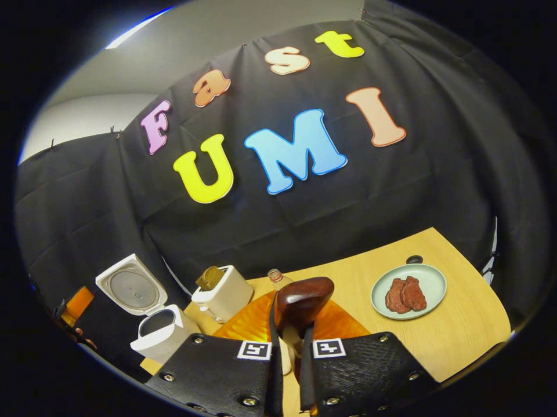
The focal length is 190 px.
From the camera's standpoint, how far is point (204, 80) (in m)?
0.730

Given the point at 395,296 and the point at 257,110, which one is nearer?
the point at 395,296

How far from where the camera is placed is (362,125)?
60.3 cm

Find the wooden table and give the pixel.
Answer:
(463,330)

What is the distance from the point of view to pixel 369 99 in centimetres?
55.9

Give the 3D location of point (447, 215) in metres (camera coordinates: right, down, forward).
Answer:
(0.705, 0.026, 0.542)

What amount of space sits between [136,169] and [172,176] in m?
0.426

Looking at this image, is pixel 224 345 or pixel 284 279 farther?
pixel 284 279

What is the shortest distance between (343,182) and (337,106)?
0.358 m

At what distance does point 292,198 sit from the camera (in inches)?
29.65

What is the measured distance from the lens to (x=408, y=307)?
29.2cm

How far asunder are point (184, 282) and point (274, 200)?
948 millimetres

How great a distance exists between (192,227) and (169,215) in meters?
0.194

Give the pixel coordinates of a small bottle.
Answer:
(277, 277)

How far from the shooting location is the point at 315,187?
2.351 feet

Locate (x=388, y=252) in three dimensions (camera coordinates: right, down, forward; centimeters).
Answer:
(38.0, 17.4, 55.2)

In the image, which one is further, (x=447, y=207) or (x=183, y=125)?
(x=183, y=125)

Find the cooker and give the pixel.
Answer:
[159,339]

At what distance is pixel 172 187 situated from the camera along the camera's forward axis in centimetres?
91.5

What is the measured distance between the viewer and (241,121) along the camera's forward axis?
0.740 metres

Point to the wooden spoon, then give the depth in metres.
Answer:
(303, 296), 0.087 metres
